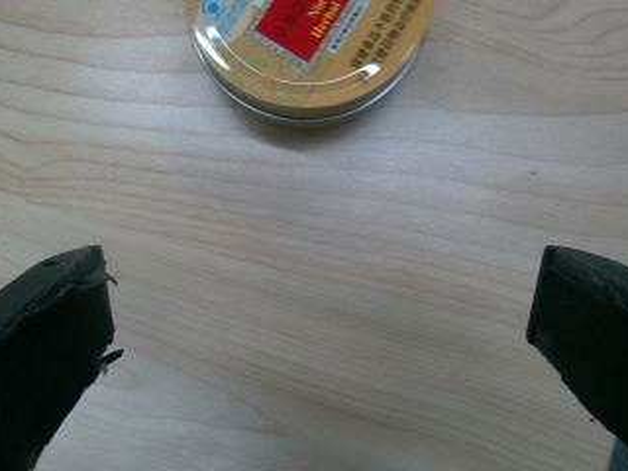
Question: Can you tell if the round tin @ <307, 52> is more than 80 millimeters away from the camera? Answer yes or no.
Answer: yes

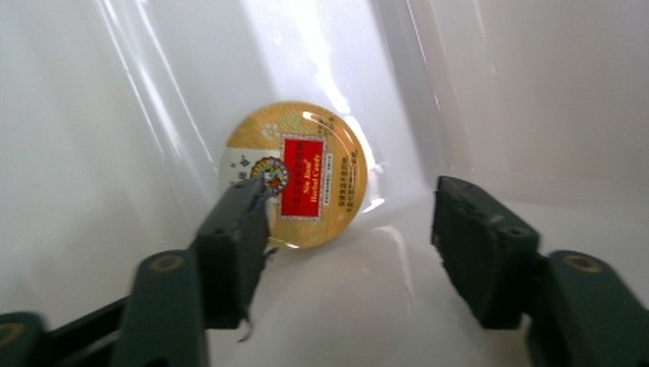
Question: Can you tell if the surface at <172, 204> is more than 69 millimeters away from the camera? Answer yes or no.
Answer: yes

